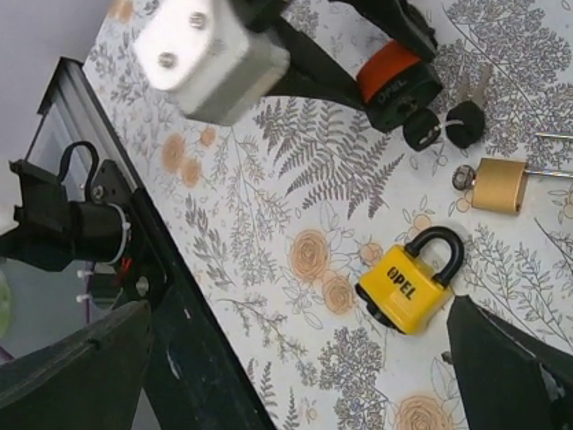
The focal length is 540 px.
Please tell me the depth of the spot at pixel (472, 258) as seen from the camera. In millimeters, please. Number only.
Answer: 318
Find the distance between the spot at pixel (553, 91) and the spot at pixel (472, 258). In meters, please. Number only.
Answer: 0.104
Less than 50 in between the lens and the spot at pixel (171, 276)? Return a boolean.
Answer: true
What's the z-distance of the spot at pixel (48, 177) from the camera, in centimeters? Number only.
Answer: 51.1
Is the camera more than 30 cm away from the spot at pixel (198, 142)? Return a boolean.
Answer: true
